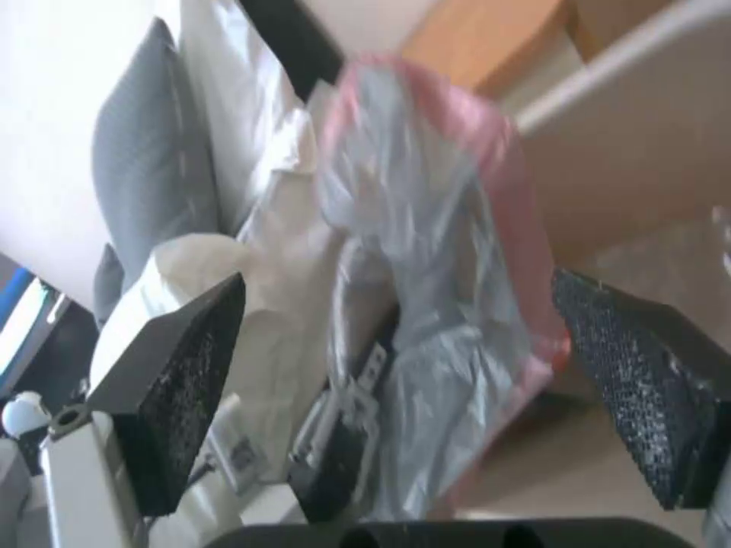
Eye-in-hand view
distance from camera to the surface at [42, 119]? 118.1 centimetres from the camera.
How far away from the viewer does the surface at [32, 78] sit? I'd estimate 110.0 centimetres.
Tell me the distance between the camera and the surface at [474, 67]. Its depth is about 37.1 centimetres.
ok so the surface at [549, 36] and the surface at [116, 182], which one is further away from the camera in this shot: Probably the surface at [116, 182].
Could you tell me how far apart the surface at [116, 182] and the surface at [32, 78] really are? Roughly 79.0 centimetres in a straight line.
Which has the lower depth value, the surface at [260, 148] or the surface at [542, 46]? It's the surface at [542, 46].
